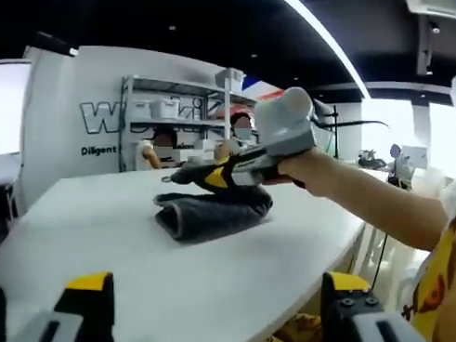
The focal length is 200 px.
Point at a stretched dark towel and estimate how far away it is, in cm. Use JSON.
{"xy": [189, 217], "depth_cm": 28.4}
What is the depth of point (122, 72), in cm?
246.4
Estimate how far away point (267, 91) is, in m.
4.986
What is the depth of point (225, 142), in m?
2.161
